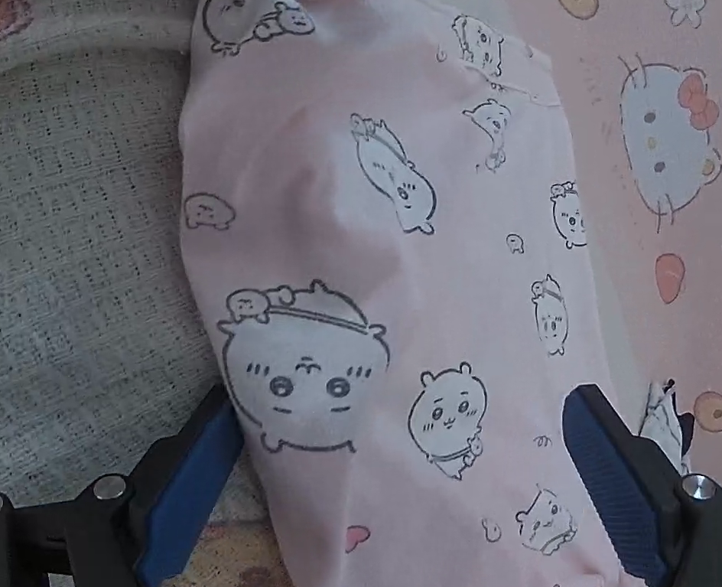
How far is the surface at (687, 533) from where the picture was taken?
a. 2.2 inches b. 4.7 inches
a
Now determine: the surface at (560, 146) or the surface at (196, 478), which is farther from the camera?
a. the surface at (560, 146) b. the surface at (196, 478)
a
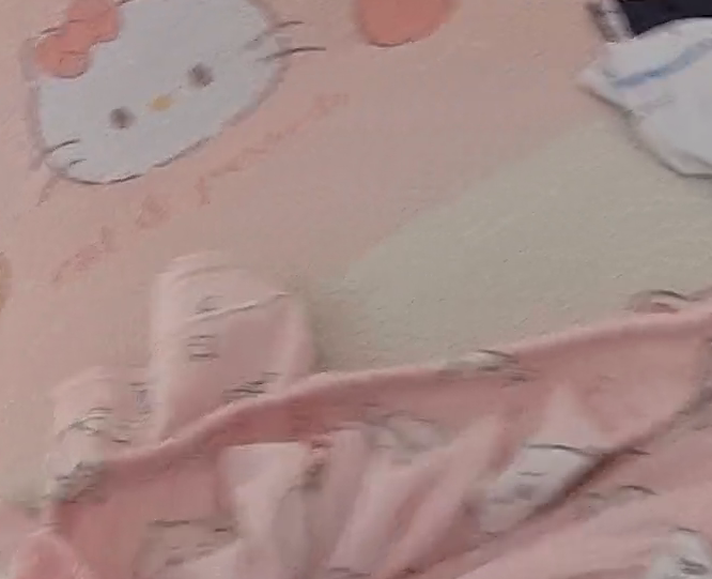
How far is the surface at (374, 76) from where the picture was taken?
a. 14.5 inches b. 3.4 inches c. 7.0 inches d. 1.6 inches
a
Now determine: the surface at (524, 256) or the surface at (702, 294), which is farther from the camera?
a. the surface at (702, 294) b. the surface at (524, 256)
b
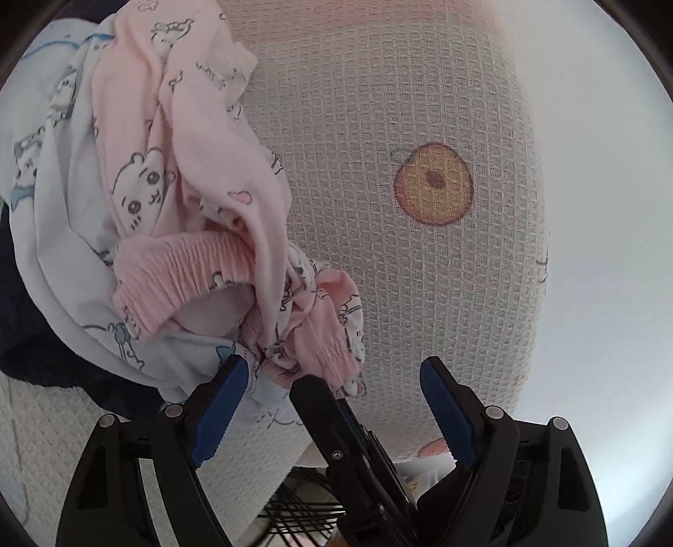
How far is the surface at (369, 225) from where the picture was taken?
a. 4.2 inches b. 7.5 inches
b
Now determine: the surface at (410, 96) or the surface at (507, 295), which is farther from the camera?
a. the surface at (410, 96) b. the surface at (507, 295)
b
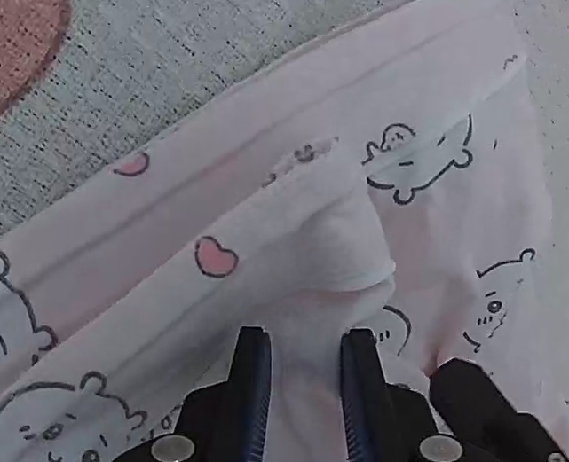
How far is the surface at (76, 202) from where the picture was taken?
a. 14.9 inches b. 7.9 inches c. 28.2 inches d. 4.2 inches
d
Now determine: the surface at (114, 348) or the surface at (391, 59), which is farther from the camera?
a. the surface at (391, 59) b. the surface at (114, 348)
a
